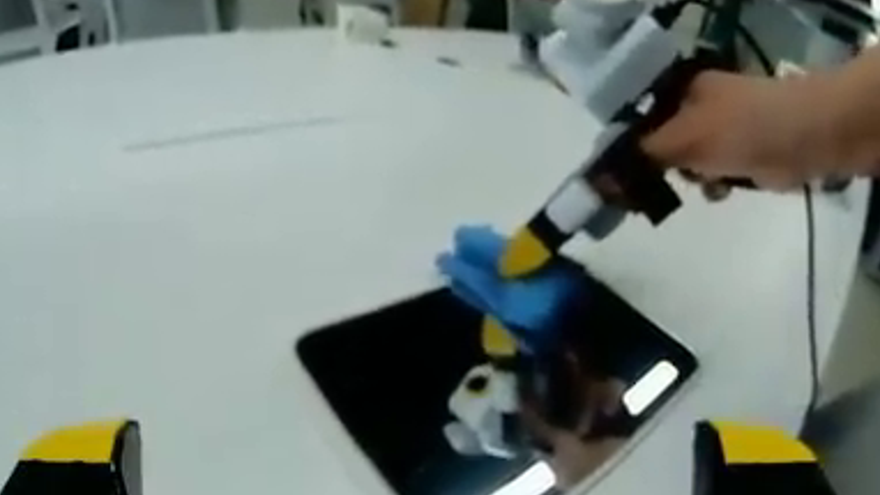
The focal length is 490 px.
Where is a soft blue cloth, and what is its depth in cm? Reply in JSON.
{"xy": [533, 302], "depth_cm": 30.1}
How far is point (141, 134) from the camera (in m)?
0.498
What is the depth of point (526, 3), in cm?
149.9
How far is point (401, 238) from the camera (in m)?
0.384
